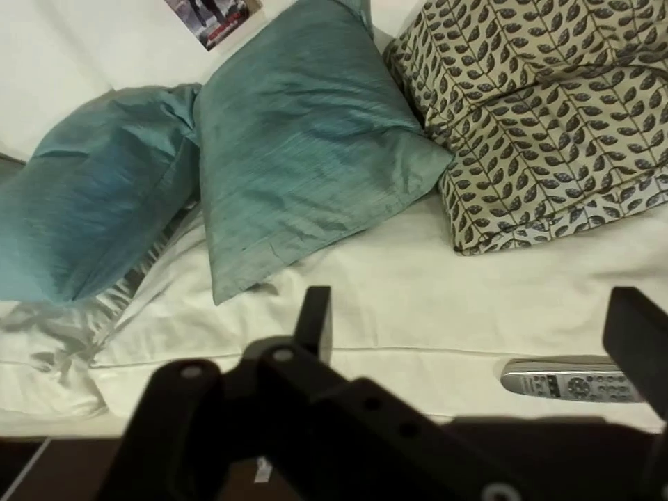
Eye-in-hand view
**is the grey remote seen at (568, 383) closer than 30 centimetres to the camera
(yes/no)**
No.

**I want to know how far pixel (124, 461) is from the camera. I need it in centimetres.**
8.7 centimetres.

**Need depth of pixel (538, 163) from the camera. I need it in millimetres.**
576 millimetres.

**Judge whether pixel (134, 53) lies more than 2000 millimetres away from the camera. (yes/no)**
No.

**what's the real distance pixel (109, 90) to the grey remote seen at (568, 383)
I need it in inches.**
35.2 inches.

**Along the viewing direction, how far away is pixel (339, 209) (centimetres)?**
69.5 centimetres.

